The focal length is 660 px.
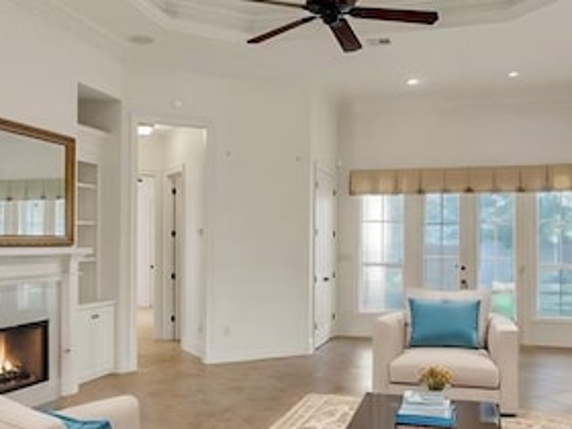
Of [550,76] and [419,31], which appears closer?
[419,31]

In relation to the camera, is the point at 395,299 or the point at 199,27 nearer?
the point at 199,27

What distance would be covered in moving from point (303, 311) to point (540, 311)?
3.02 m

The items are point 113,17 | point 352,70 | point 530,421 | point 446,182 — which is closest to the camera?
point 530,421

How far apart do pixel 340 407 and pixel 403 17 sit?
280 cm

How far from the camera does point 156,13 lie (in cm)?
537

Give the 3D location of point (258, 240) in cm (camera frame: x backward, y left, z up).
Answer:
(-716, 30, -29)

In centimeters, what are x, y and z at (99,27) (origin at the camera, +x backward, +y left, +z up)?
(-562, 155, 153)

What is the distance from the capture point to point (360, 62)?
21.7 ft

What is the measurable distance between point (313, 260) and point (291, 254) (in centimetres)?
34

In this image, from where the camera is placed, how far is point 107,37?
584cm

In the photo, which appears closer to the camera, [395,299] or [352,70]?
[352,70]

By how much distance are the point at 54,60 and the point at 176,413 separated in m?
2.95

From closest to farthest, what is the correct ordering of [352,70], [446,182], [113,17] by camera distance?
[113,17] → [352,70] → [446,182]

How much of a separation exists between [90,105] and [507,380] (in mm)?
4526

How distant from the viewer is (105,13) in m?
5.30

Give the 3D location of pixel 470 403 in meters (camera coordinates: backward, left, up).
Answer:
(-3.69, -1.05, -1.08)

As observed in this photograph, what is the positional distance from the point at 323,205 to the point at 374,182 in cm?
85

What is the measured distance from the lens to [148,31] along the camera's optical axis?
5.68 meters

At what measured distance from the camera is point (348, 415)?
472 centimetres

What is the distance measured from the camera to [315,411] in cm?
482

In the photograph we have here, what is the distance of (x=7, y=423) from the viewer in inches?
59.3

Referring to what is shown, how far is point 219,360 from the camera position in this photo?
6.78m
